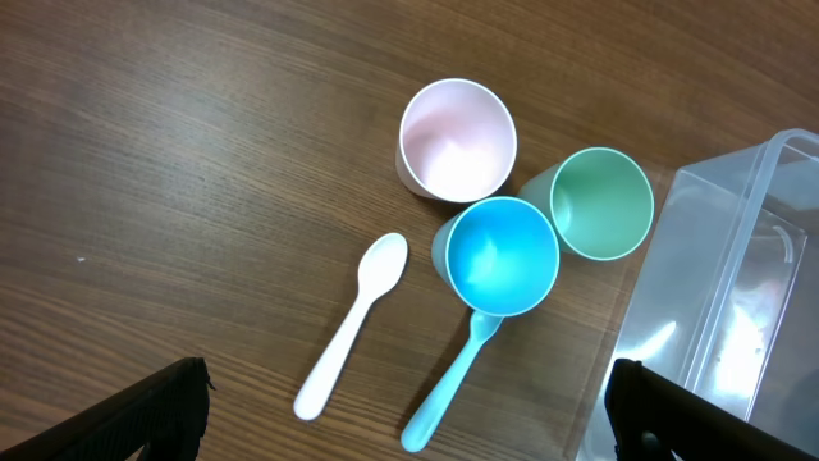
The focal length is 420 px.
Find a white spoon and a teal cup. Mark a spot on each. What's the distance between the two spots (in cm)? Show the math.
White spoon: at (381, 264), depth ≈ 32.7 cm
Teal cup: at (593, 196), depth ≈ 33.4 cm
Gap in the image plane ≈ 17.8 cm
Depth gap = 33.4 − 32.7 = 0.7 cm
Total distance = √(gap in the image plane² + depth gap²) = √(17.8² + 0.7²) = 17.8 cm
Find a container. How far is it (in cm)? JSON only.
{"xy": [692, 346], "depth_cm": 28.5}
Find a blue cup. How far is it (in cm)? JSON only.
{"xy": [495, 250], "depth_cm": 33.6}
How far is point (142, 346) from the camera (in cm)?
30.2
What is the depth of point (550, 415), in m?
0.357
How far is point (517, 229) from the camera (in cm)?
29.3
